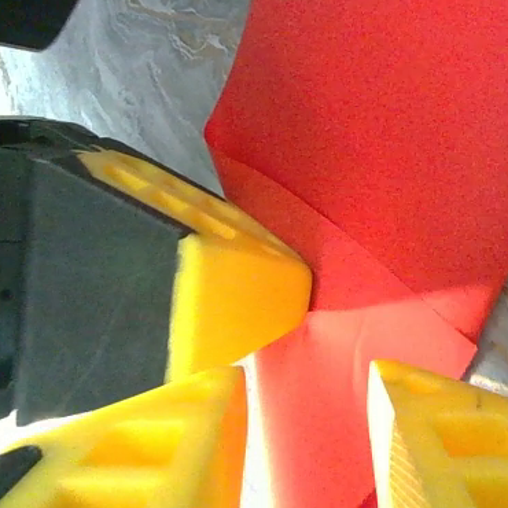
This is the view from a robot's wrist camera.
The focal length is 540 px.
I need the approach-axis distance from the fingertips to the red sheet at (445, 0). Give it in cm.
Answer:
4.8 cm from the fingertips.
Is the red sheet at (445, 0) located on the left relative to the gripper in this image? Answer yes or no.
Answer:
no
